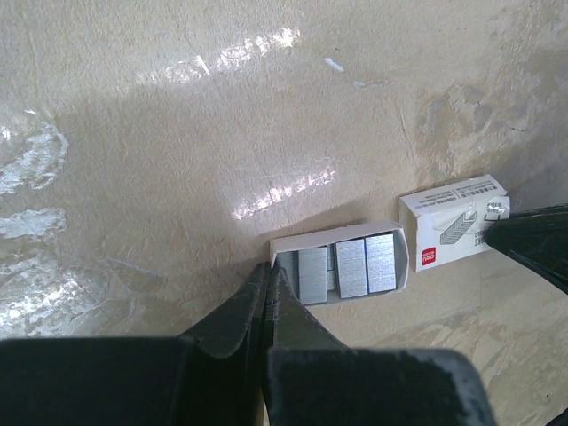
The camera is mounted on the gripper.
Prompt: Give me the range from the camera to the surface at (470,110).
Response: 17.4 centimeters

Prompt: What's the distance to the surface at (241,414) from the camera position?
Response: 6.1 centimeters

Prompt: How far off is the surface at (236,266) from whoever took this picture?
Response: 15.0 centimeters

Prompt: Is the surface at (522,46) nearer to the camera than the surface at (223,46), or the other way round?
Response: The surface at (223,46)

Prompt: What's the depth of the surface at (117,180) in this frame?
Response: 12.4 centimeters

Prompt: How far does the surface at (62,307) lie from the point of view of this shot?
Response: 12.8 centimeters

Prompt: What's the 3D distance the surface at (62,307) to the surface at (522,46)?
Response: 24.2 centimeters

